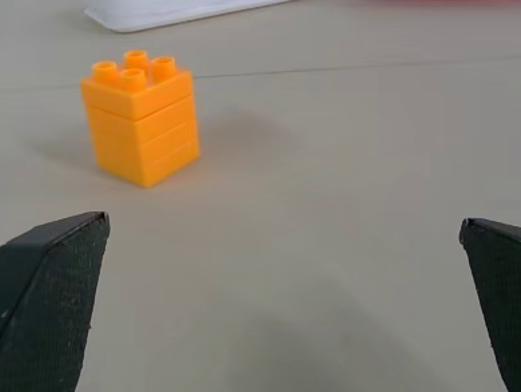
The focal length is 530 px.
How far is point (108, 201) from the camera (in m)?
0.197
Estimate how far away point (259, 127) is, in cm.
24.3
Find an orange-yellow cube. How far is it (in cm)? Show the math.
Location: (138, 105)
Endpoints: (129, 53), (157, 181)
Size in pixels = sqrt((157 - 129)**2 + (181 - 53)**2) = 131 px
Real size ~ 5.1 cm
Depth = focal length * real size / size in pixels = 530 * 5.1 / 131 = 20.6 cm
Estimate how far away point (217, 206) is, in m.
0.189
